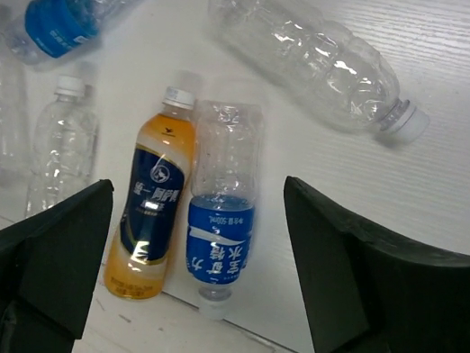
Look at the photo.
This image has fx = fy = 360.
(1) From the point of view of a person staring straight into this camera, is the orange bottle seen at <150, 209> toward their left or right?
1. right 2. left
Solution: 1
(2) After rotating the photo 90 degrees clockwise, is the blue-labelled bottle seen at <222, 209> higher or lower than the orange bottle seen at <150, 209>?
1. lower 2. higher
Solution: 1
